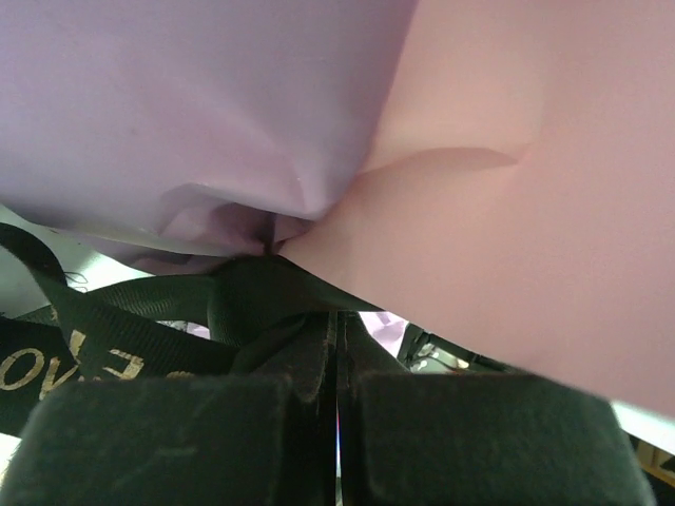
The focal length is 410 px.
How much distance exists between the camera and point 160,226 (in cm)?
12.5

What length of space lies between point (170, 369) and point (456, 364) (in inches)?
17.25

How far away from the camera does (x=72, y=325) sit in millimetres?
114

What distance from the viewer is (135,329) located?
0.381 feet

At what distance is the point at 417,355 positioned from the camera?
1.628 feet

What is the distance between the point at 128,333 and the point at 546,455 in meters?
0.113

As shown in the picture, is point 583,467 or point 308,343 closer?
point 583,467

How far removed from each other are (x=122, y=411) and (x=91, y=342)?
0.323ft

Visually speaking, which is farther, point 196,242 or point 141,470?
point 196,242

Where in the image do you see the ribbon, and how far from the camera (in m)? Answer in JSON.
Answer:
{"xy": [94, 337], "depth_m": 0.115}

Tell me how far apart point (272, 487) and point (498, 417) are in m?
0.018

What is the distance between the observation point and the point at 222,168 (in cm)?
11.3

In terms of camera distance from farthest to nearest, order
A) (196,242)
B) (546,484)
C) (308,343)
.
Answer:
(196,242) > (308,343) > (546,484)

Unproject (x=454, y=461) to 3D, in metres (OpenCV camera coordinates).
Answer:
(0.009, 0.015, 0.029)

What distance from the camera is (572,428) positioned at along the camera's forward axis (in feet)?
0.100

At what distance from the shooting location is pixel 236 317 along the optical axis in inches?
5.41

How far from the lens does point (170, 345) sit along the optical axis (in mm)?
118

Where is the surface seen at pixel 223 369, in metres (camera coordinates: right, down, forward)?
(-0.032, 0.033, 0.119)
